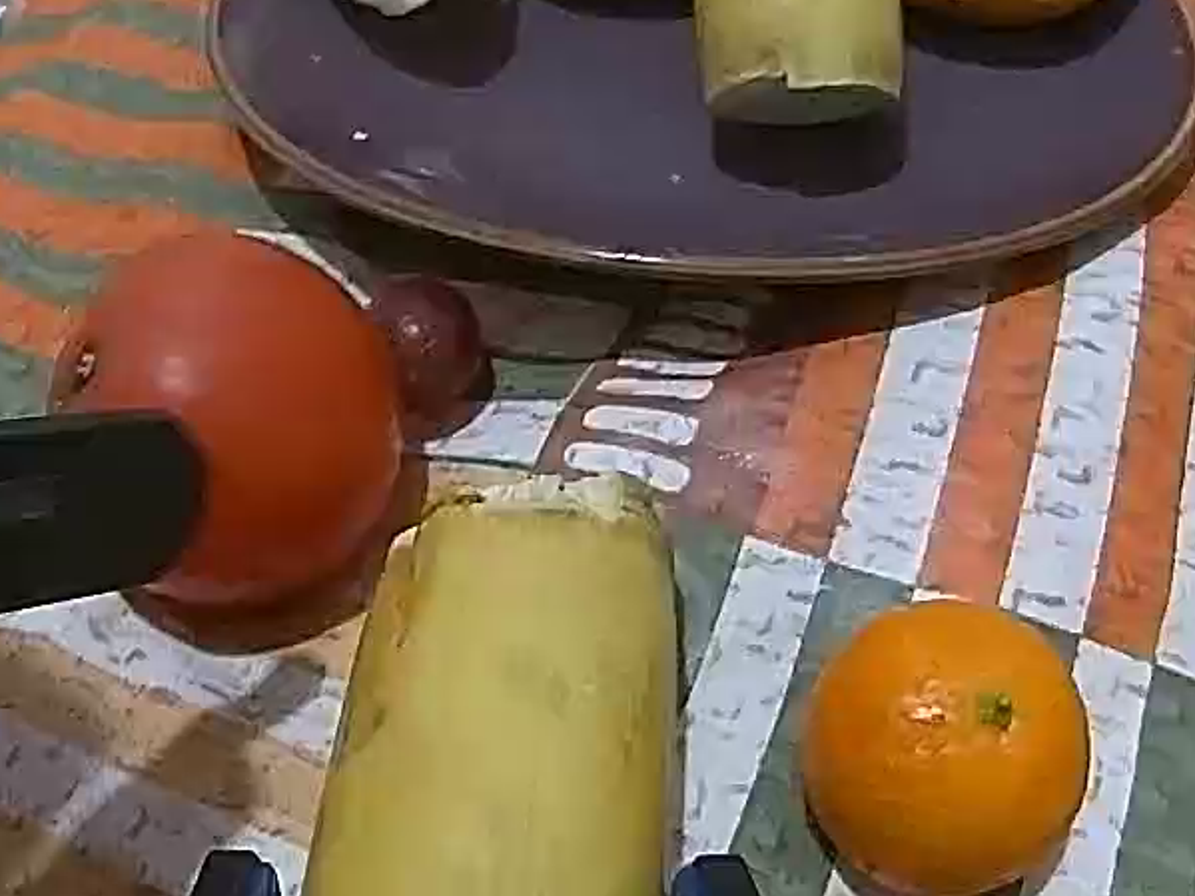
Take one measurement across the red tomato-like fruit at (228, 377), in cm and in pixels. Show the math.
Real size ≈ 5.1 cm
Edge pixels: (160, 238), (330, 586)
Size in the image = √((330 − 160)² + (586 − 238)²) = 387 px
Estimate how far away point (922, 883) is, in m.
0.125
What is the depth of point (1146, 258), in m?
0.167
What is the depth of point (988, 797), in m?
0.119
